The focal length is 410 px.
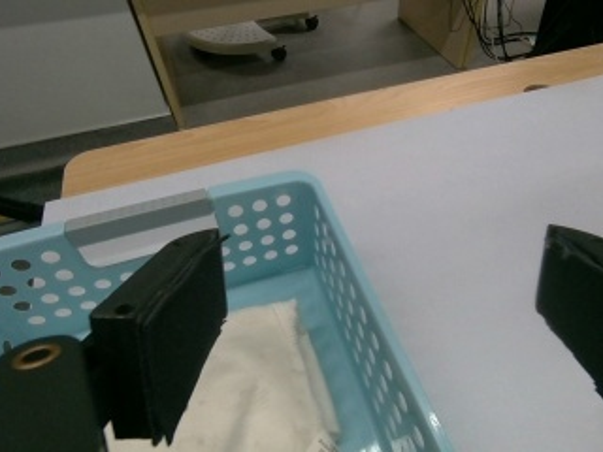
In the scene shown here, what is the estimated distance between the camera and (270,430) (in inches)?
8.23

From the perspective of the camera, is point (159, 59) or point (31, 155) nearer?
point (159, 59)

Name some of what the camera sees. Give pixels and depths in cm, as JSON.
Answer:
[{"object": "cloth", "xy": [260, 375], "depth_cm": 22.1}]

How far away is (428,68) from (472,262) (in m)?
1.571

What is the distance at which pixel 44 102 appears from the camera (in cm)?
127.6

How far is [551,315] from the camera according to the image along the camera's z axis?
8.2 cm

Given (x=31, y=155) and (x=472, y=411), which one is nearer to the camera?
(x=472, y=411)

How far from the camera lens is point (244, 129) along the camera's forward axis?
1.524 feet

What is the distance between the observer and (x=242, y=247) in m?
0.278

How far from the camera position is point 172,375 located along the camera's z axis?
0.074 metres

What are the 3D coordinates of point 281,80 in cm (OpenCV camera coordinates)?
(-7.5, -58.8, 166.1)

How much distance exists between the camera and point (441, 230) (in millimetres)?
322

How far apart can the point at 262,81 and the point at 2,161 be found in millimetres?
912

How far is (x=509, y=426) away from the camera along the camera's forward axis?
0.223m

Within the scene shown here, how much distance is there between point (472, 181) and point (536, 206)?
0.058m

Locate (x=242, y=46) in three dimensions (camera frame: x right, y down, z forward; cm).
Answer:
(-23.5, -72.7, 167.7)

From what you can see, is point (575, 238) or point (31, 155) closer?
point (575, 238)

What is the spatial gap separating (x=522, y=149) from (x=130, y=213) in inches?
13.69
